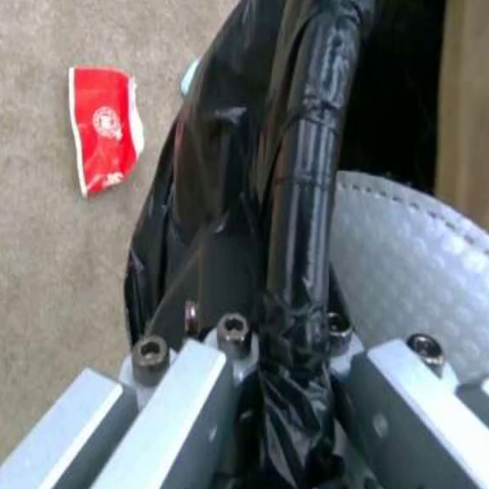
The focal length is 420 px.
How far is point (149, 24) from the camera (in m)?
0.816
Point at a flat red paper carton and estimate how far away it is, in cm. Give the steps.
Location: (104, 129)
Endpoints: (73, 132), (141, 123)
Apparent size = √((141 - 73)² + (132 - 123)²) = 69 px
Actual size ≈ 10.2 cm
Depth = focal length × actual size / apparent size = 420 × 10.2 / 69 = 62.1 cm
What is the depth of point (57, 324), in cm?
53.8
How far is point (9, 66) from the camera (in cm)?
60.9
